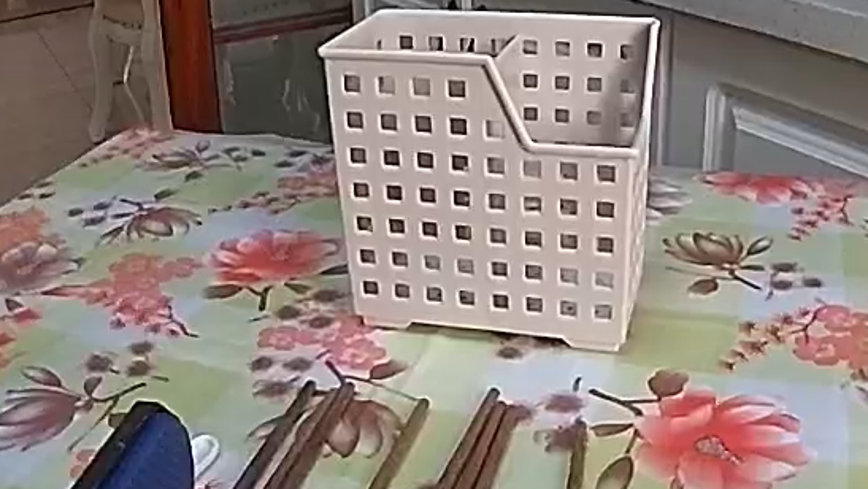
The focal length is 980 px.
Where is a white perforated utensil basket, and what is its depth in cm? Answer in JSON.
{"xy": [489, 134], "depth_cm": 44.4}
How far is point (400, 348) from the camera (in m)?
0.481
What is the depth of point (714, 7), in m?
0.896
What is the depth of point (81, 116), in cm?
307.3
